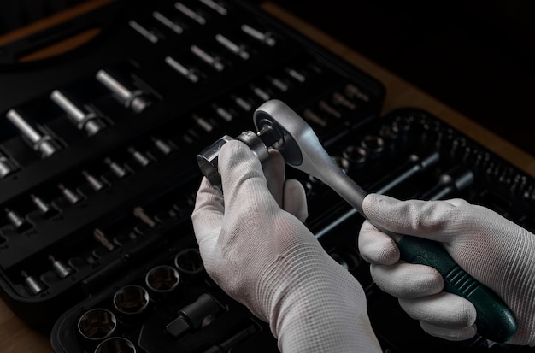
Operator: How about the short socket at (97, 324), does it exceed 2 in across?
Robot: no
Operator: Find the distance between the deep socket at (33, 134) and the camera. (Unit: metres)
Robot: approx. 1.068 m
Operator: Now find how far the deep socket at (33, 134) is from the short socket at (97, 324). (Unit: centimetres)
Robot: approx. 23.5 cm
